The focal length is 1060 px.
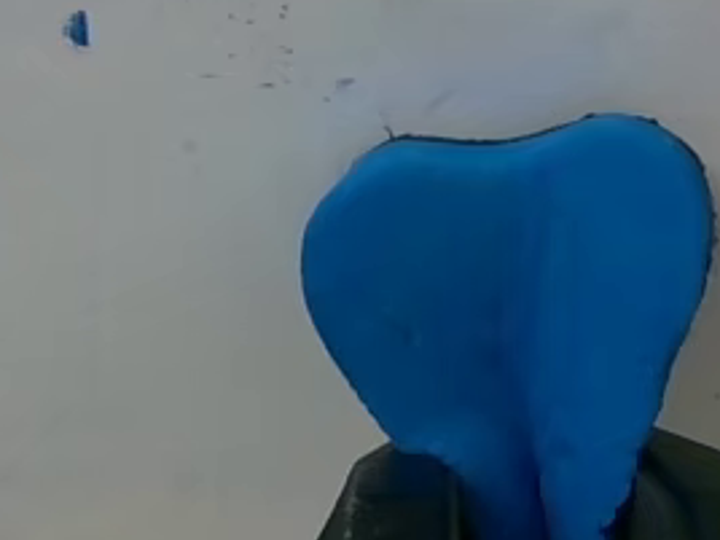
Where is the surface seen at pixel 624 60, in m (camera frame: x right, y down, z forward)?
(0.023, -0.018, 0.094)

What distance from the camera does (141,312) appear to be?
0.10 meters

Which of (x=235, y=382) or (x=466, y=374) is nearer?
(x=466, y=374)

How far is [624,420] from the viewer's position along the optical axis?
83 mm

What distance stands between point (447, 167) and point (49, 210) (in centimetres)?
3.9

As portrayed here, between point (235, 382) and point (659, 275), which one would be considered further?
point (235, 382)

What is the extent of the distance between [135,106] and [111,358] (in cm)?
2.7

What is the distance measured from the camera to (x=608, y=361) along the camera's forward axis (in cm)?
8.5

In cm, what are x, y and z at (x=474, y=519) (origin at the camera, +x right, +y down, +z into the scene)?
(0.9, 2.0, 8.2)

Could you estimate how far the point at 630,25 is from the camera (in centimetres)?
9.2

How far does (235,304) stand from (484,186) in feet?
0.10

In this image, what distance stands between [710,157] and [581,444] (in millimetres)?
31

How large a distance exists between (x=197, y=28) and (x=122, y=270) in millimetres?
25

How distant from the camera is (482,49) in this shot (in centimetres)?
9.4

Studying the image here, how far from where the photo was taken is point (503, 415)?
85 millimetres

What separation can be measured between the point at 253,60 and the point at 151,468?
0.05 metres

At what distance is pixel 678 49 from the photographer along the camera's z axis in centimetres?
9.3

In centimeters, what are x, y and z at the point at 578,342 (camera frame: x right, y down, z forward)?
(1.8, 0.6, 8.5)

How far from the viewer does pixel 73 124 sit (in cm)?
9.7

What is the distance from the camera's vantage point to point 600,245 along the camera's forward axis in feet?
0.28
